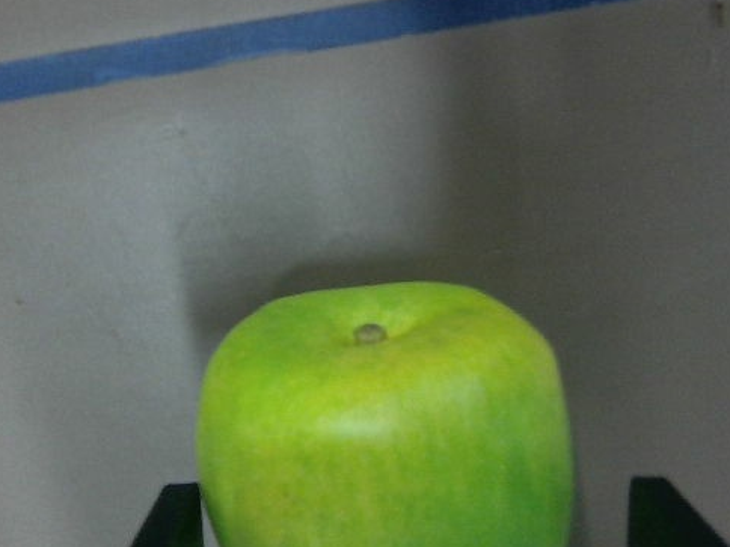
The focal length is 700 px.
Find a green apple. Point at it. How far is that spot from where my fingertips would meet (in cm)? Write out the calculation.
Where the fingertips would meet: pixel (411, 496), depth ≈ 16.0 cm
Green apple: pixel (385, 439), depth ≈ 13.3 cm
Ahead = object depth - fingertip depth = 13.3 - 16.0 = -2.7 cm
Right of the fingertips ≈ -0.7 cm
Down from the fingertips ≈ -2.1 cm
Straight-line distance = √(ahead² + right² + down²) = √((-2.7)² + (-0.7)² + (-2.1)²) = 3.5 cm
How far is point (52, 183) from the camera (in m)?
0.183
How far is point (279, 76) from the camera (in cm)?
17.9
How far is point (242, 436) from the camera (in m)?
0.139
